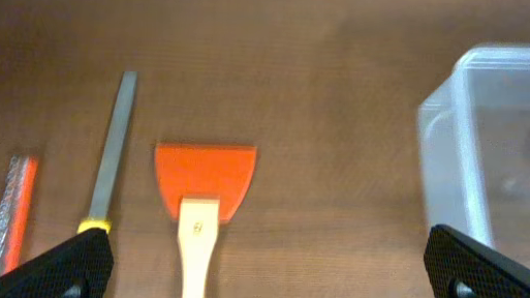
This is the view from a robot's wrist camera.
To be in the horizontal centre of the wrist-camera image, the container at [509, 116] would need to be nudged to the left.
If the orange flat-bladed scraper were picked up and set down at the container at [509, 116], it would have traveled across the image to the right.
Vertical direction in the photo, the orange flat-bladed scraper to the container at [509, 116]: up.
